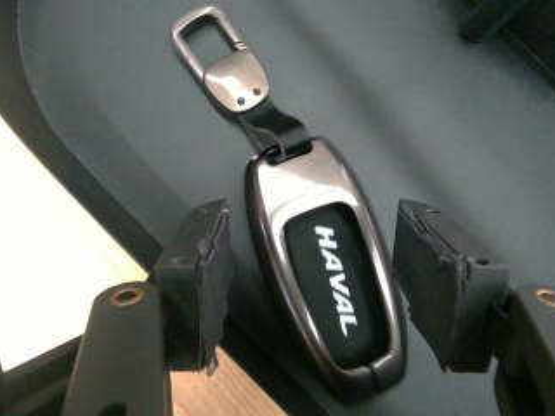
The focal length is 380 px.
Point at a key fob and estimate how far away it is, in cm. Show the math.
Pixel: (319, 248)
Edge pixels: (282, 164), (382, 389)
Size in the image = √((382 - 282)² + (389 - 164)²) = 246 px
Physical size ≈ 6.9 cm
Depth = focal length × physical size / size in the image = 380 × 6.9 / 246 = 10.7 cm
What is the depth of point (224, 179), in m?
0.14
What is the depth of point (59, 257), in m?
0.14
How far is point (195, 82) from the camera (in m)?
0.14
